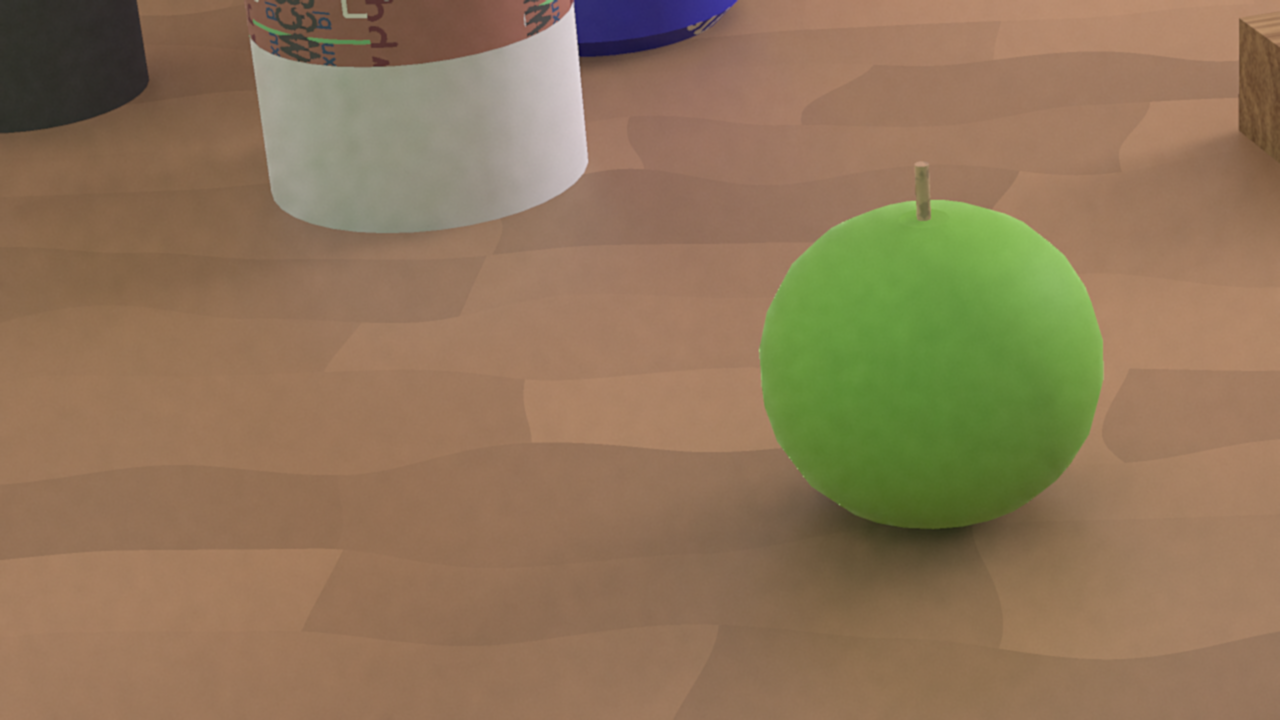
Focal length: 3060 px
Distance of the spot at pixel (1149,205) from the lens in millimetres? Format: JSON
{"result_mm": 676}
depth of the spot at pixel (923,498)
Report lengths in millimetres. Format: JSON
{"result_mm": 525}
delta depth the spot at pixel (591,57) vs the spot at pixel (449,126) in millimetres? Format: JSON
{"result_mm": 111}
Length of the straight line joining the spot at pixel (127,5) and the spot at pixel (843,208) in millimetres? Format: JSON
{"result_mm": 213}
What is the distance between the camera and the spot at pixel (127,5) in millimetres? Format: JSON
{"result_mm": 791}
